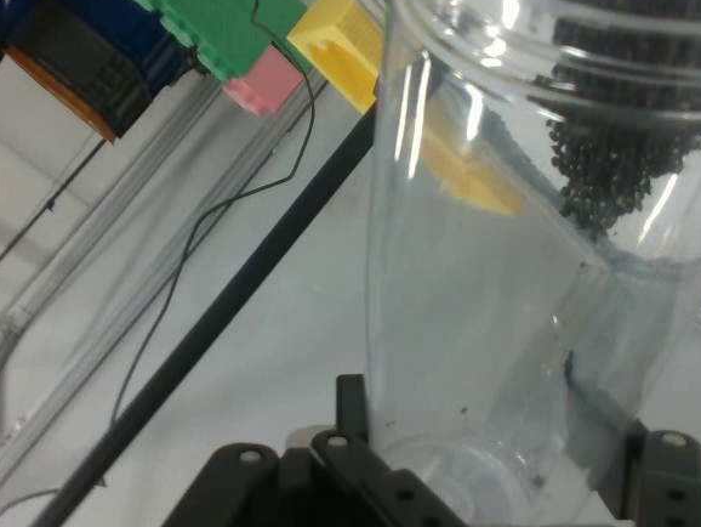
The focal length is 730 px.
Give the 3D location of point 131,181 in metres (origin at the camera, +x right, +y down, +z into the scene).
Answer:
(-0.997, -0.374, 3.356)

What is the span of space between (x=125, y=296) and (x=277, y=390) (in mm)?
1134

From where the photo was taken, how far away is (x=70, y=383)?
2.21m

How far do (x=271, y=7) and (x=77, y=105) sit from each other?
0.85 metres

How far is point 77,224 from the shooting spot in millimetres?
3507

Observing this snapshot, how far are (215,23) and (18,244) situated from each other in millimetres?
1732

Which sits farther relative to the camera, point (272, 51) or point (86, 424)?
point (272, 51)

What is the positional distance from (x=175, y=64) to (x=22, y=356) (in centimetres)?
126.7

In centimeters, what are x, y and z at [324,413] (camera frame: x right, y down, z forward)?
(-4.4, 25.3, 123.0)

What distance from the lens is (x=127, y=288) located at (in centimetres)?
241.9

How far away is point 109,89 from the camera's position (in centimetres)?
266.4

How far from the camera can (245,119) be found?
8.870ft

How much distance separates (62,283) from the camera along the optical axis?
3.16 m

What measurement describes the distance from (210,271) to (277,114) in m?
0.63

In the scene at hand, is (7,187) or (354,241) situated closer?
(354,241)

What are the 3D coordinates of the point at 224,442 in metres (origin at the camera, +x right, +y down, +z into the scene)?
(-0.239, 0.341, 1.393)

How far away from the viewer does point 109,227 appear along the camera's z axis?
317.9cm

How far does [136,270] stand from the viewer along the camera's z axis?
248.4 cm

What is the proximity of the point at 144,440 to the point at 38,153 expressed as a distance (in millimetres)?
2198

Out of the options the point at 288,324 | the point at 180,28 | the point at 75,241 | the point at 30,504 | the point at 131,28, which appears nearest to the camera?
the point at 288,324

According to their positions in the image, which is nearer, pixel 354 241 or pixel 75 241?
pixel 354 241

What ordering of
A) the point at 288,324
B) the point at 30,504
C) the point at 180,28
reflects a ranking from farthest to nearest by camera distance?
the point at 180,28, the point at 30,504, the point at 288,324

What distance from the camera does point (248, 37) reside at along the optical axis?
2.29 metres
